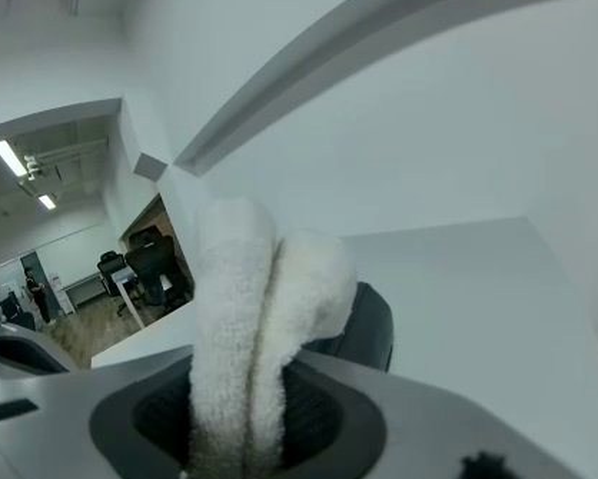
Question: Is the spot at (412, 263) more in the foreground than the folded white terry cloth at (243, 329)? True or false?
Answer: false

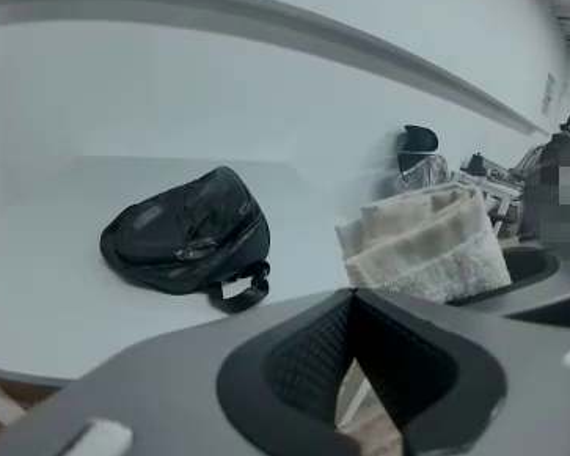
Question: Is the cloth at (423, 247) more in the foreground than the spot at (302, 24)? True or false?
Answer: true

